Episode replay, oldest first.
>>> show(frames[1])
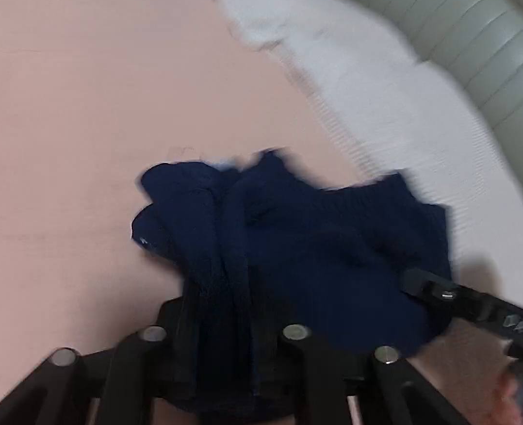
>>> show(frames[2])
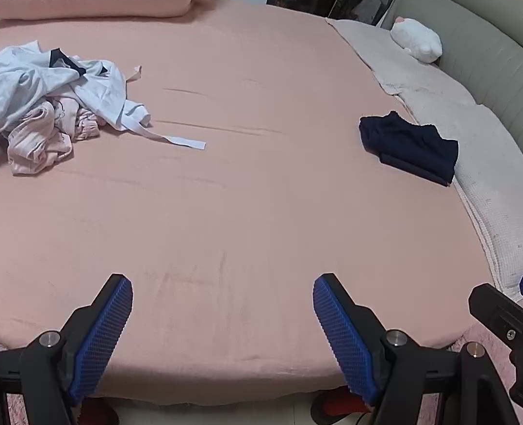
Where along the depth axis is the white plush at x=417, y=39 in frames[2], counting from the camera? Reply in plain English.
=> 94.3 cm or so.
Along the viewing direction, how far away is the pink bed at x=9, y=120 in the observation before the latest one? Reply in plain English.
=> It's about 13.0 cm away.
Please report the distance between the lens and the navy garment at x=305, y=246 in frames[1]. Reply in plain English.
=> Looks like 14.1 cm.
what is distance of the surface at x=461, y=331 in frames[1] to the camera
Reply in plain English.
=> Somewhere near 21.3 cm.
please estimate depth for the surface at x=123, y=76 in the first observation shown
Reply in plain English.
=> Somewhere near 19.9 cm.
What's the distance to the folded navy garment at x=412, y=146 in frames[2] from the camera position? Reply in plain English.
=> Estimated at 55.2 cm.
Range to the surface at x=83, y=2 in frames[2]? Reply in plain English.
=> Somewhere near 61.9 cm.
